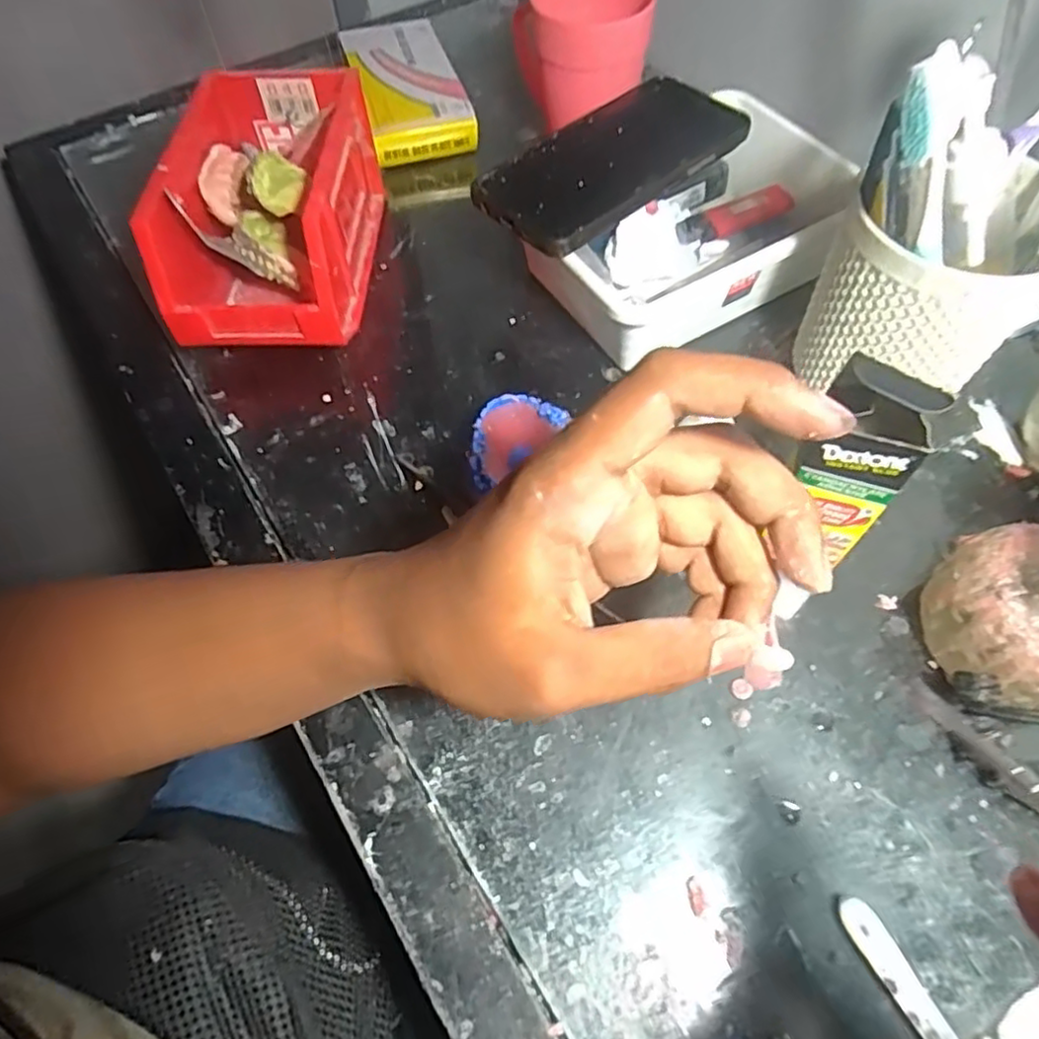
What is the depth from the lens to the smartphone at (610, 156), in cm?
39.9
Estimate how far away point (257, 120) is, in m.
0.370
